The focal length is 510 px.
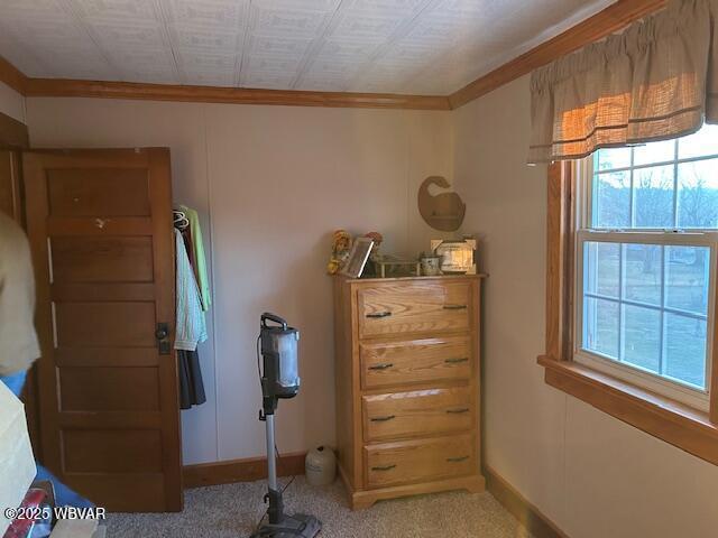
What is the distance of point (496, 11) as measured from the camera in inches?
75.0

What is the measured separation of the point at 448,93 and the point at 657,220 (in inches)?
66.4

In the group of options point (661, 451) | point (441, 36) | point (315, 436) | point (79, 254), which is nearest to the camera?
point (661, 451)

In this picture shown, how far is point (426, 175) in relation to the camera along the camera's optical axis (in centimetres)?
325

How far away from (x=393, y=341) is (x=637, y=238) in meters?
1.31

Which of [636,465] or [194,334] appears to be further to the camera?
[194,334]

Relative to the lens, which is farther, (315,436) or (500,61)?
(315,436)

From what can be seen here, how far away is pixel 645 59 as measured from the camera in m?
1.65

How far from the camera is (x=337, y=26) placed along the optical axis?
204cm

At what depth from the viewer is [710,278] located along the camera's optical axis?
1605 millimetres

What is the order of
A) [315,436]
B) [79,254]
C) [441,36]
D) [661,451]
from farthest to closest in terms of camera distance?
[315,436] → [79,254] → [441,36] → [661,451]

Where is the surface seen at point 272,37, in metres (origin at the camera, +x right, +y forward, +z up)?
(-0.37, 2.16, 0.97)

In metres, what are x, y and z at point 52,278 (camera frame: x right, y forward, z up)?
(-1.59, 2.67, -0.05)

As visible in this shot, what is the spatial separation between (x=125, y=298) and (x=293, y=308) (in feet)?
3.07

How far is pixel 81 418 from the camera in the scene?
8.96ft

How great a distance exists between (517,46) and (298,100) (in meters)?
1.28

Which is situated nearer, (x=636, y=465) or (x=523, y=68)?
(x=636, y=465)

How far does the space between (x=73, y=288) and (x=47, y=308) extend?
0.55 feet

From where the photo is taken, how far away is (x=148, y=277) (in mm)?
2693

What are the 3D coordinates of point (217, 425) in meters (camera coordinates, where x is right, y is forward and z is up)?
(-0.85, 3.07, -0.94)

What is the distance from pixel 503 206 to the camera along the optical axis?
2.70 meters

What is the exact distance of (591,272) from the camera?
7.14 ft

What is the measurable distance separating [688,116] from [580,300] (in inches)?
37.1
